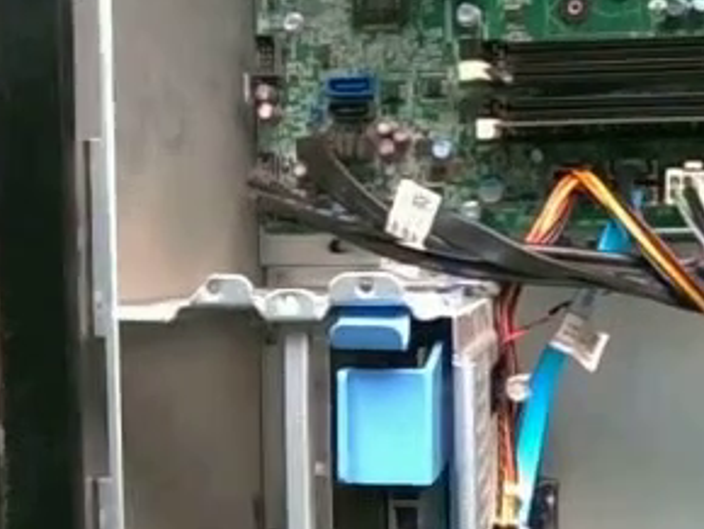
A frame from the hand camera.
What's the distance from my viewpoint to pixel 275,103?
14 inches.

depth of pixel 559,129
13 inches.

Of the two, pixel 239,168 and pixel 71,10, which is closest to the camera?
Pixel 71,10.

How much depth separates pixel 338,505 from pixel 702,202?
3 inches.

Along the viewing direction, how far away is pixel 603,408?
14 inches.

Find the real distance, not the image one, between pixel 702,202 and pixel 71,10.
8 inches.

